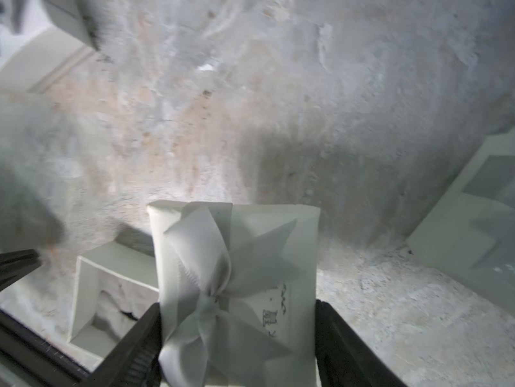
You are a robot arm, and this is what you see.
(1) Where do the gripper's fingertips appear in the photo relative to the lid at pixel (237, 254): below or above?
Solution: below
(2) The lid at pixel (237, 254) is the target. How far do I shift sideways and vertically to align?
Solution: 0 mm left, 36 mm up
